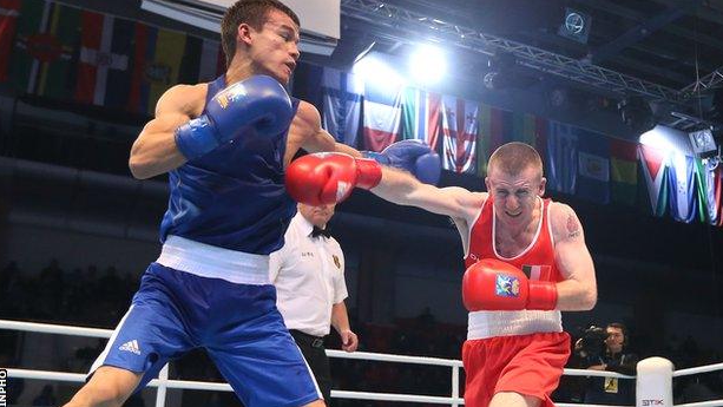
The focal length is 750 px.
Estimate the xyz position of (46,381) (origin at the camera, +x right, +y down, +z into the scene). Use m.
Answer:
(-3.06, 1.73, 7.25)

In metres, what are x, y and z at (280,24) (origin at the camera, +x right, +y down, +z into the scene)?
(-0.22, -0.49, 2.06)

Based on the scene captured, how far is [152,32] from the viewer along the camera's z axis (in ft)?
25.4

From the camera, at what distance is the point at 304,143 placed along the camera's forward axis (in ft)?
7.29

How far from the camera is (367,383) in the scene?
8.98m

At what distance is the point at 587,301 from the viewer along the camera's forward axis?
7.78ft

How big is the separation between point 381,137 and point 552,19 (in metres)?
2.23

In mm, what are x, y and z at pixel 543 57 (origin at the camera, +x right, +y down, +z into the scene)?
(2019, -1626, 8298)

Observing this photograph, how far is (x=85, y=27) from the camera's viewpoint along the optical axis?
7396 millimetres

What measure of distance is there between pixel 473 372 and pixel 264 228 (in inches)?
38.2

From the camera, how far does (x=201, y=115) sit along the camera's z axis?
195cm

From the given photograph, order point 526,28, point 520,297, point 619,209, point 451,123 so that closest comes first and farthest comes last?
point 520,297 → point 526,28 → point 451,123 → point 619,209

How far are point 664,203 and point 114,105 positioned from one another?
7.06 m

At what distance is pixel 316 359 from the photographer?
3146 millimetres

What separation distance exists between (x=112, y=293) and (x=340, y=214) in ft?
10.6

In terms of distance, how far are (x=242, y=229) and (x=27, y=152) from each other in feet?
23.8

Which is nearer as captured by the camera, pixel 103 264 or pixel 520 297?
pixel 520 297

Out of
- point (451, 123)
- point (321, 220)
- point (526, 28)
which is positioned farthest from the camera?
point (451, 123)

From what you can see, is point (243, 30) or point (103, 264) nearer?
point (243, 30)

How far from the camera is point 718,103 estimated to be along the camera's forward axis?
29.3 feet

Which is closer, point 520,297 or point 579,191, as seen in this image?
point 520,297

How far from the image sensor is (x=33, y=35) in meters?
7.16

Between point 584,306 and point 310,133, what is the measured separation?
3.38 ft
